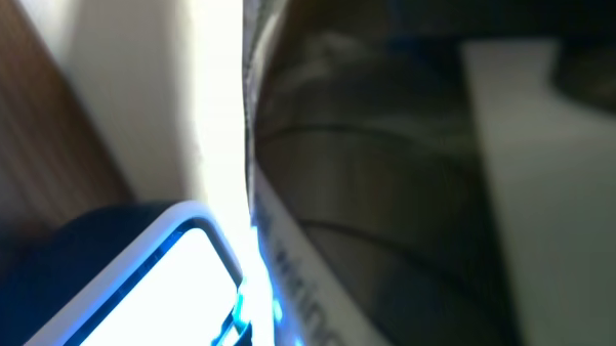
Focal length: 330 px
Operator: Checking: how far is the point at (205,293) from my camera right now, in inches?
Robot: 6.4 in
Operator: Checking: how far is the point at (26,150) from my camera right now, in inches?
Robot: 6.6 in
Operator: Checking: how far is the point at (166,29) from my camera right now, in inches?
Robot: 7.1 in
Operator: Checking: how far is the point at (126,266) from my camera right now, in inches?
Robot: 5.0 in
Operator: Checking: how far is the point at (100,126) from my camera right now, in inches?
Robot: 8.4 in
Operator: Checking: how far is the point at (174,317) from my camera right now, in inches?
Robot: 5.8 in
